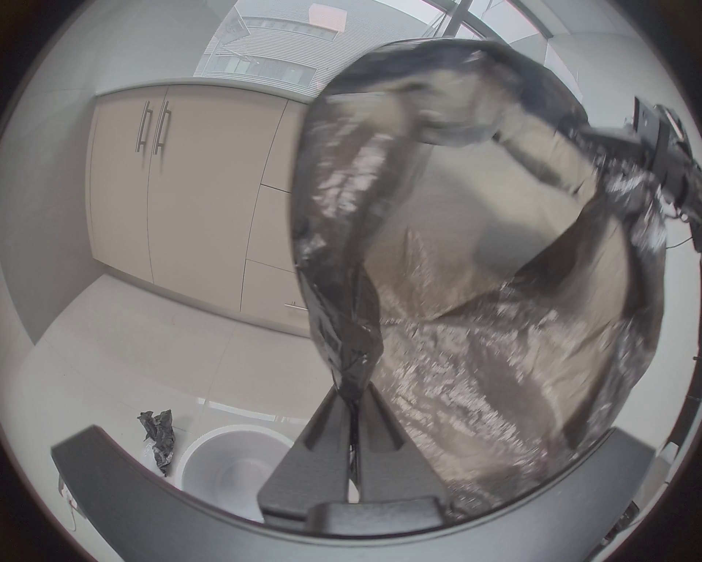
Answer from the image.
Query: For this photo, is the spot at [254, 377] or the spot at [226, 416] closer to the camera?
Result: the spot at [226, 416]
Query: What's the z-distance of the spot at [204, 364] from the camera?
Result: 19.7 in
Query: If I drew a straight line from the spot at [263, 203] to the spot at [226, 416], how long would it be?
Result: 23.9 in
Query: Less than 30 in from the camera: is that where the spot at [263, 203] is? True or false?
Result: true
